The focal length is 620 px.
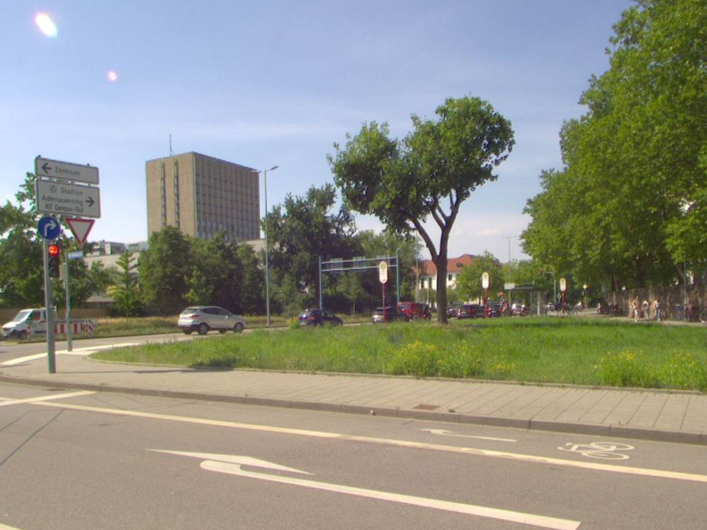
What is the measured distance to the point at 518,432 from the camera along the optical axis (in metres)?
8.12

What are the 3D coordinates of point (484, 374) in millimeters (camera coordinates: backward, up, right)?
(-12040, -2067, 2550)

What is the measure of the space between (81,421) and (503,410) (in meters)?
6.28

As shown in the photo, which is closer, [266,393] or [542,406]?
[542,406]

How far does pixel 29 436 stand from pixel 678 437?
8116mm

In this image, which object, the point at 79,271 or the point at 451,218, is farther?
the point at 79,271

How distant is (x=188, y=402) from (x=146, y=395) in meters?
1.63

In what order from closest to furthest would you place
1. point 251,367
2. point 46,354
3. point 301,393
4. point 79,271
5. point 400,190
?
point 301,393, point 251,367, point 46,354, point 400,190, point 79,271

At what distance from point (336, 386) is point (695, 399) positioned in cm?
602

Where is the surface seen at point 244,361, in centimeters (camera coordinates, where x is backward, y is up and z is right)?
(-1483, -225, -265)

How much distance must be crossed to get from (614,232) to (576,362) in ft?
103

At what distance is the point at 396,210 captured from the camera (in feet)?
93.0

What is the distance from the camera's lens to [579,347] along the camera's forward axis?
17441 millimetres

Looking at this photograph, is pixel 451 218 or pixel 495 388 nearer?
pixel 495 388

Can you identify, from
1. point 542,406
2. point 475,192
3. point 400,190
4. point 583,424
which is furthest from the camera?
point 475,192

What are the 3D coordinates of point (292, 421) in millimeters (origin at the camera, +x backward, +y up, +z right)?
(-9035, -2232, -906)

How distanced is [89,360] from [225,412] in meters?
10.1

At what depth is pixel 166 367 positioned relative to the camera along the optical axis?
620 inches

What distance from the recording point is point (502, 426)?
8.49m

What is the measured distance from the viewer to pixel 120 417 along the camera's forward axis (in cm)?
939

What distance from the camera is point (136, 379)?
13621mm

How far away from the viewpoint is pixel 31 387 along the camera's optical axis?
13.4m

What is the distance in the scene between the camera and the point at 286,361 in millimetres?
14632
